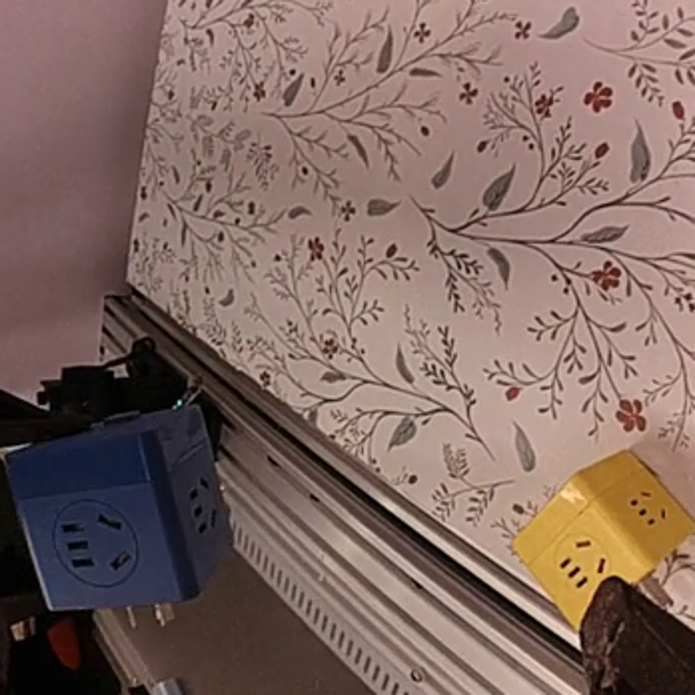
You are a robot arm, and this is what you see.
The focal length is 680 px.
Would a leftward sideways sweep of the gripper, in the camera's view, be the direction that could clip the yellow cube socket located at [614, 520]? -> No
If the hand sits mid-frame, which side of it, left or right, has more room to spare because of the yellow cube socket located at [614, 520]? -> Left
